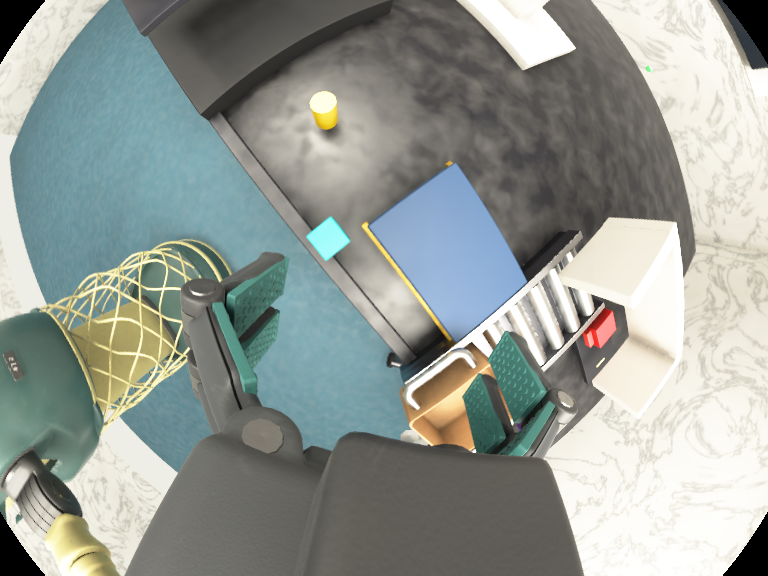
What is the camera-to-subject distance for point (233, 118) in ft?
0.84

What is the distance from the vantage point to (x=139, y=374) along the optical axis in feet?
2.13

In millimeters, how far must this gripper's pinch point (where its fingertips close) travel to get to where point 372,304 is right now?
192

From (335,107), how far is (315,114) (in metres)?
0.02

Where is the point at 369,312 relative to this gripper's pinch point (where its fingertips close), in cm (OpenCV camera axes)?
(-1.9, 0.5, 19.3)

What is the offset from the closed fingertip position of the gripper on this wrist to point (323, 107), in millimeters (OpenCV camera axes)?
(-64, -213, 96)

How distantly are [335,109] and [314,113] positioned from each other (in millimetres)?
23

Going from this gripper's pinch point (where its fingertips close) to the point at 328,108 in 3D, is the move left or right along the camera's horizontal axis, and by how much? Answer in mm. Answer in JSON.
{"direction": "left", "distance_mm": 59}

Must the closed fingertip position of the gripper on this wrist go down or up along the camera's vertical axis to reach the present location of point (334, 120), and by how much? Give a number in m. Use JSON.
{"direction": "up", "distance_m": 0.218}

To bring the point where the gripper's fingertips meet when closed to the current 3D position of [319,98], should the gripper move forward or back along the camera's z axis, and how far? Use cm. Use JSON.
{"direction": "forward", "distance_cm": 9.3}

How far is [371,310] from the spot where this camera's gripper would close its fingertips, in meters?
0.19

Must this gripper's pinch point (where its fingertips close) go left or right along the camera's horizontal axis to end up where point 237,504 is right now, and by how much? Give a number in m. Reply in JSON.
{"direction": "left", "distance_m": 0.023}

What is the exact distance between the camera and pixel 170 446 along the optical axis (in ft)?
4.24

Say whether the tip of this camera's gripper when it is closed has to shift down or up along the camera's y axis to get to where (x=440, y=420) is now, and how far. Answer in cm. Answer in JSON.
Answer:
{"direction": "down", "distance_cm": 17.4}

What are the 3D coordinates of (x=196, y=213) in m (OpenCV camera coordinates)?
(-0.900, -0.358, 1.033)

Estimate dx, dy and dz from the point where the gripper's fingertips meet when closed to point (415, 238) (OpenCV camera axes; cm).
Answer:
(3.1, -7.6, 13.9)

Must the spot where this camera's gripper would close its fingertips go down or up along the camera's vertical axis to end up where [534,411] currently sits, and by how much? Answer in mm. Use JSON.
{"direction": "down", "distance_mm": 25}

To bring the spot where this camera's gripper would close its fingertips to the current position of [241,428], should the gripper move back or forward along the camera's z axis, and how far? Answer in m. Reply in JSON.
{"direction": "back", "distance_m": 0.093}

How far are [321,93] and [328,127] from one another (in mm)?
51

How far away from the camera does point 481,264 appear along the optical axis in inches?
11.37
